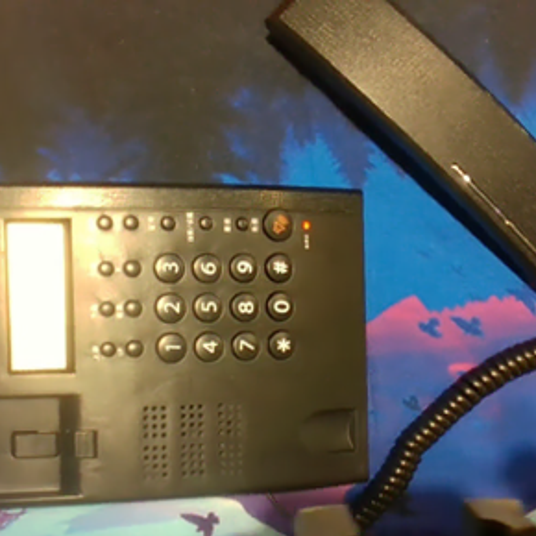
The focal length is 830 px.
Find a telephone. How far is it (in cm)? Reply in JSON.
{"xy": [152, 346], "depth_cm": 38.3}
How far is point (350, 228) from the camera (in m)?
0.411
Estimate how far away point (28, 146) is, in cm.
42.1
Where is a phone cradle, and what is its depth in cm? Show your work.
Pixel: (158, 444)
Edges: (149, 187), (156, 497)
Apparent size = √((156 - 149)² + (497 - 187)²) = 310 px
True size ≈ 14.2 cm
Depth = focal length × true size / apparent size = 830 × 14.2 / 310 = 38.0 cm
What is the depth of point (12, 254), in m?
0.373
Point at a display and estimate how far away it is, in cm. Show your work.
Pixel: (36, 294)
Edges: (37, 220), (37, 372)
Apparent size = 372 - 220 = 152 px
True size ≈ 6.8 cm
Depth = focal length × true size / apparent size = 830 × 6.8 / 152 = 37.1 cm
